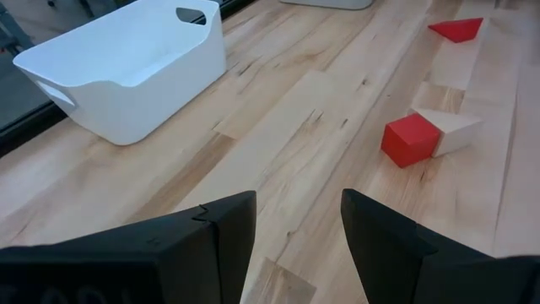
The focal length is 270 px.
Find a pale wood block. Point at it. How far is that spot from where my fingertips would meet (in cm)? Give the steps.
Where the fingertips would meet: at (298, 202), depth ≈ 11.0 cm
Pale wood block: at (458, 127), depth ≈ 21.9 cm
Ahead = object depth - fingertip depth = 21.9 - 11.0 = 10.9 cm
Right of the fingertips ≈ 14.0 cm
Down from the fingertips ≈ -4.2 cm
Straight-line distance = sqrt(ahead^2 + right^2 + down^2) = sqrt(10.9^2 + 14.0^2 + (-4.2)^2) = 18.2 cm
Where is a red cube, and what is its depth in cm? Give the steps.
Pixel: (411, 135)
Edge pixels: (401, 118), (418, 160)
Size in the image = sqrt((418 - 401)^2 + (160 - 118)^2) = 45 px
True size ≈ 3.9 cm
Distance from the camera = focal length * true size / size in the image = 270 * 3.9 / 45 = 23.4 cm
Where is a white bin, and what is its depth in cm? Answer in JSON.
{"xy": [121, 71], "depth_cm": 37.7}
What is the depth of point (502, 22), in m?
0.387
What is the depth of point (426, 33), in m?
0.391
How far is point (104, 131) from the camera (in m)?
0.286
